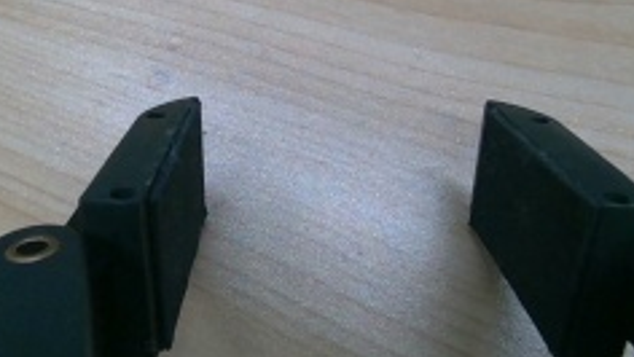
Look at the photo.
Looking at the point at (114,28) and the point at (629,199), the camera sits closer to the point at (629,199).
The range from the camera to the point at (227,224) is 0.114 metres.
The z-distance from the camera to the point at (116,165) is 0.075 metres.
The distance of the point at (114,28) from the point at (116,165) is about 0.068 metres.
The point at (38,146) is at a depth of 0.118 metres.
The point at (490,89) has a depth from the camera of 0.130 metres.
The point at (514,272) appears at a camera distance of 0.090 metres.
